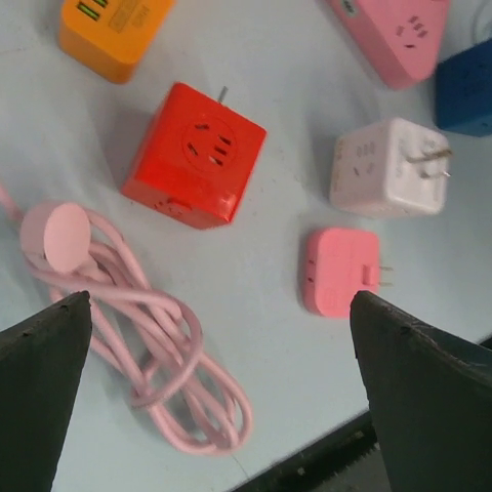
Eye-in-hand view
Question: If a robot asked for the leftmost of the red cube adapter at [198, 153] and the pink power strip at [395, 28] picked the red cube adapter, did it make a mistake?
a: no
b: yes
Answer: a: no

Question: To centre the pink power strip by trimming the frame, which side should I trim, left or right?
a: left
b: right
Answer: a: left

